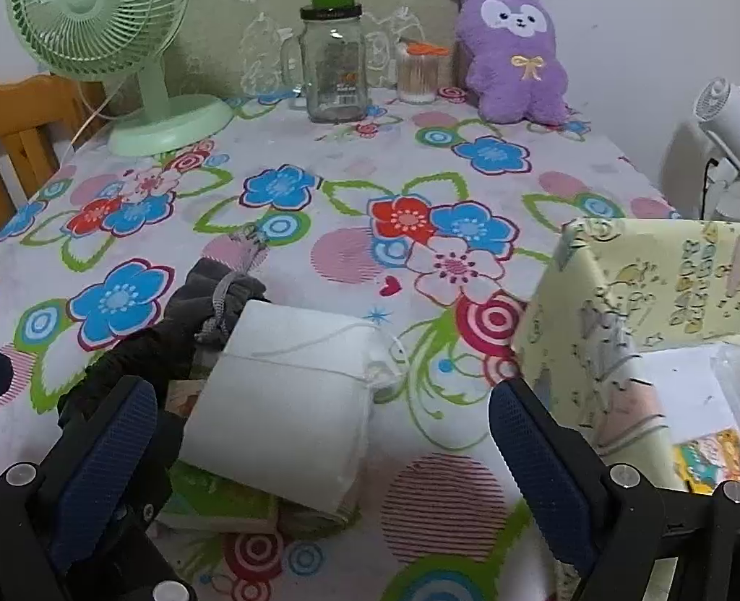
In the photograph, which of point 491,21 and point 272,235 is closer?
point 272,235

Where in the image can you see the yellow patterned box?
(709, 300)

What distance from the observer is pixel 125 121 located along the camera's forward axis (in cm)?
50.7

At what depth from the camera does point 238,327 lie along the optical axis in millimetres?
204

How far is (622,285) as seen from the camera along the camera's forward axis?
0.631ft

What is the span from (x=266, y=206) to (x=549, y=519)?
1.116ft

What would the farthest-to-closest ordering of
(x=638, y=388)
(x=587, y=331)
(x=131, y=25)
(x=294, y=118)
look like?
(x=294, y=118), (x=131, y=25), (x=587, y=331), (x=638, y=388)

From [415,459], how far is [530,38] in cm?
49.9

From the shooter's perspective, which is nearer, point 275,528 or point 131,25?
point 275,528

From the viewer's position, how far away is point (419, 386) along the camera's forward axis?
0.24 metres

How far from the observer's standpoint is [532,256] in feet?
1.03

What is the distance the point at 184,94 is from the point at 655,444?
0.70 meters

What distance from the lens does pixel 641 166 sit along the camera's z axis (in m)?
0.71

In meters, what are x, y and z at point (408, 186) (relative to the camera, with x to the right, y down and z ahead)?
(0.036, -0.101, 0.389)

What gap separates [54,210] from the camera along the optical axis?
0.39m

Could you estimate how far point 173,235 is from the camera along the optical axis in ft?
1.12

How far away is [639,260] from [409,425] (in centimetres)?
13.9

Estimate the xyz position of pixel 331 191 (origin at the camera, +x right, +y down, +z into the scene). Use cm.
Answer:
(-3.3, -9.6, 38.4)
